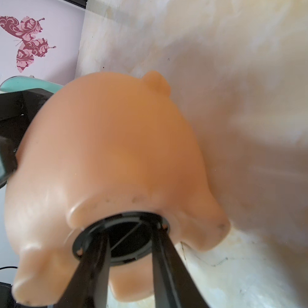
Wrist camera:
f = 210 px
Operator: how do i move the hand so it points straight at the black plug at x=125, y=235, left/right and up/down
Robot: Correction is 0.002 m to the left and 0.008 m up.
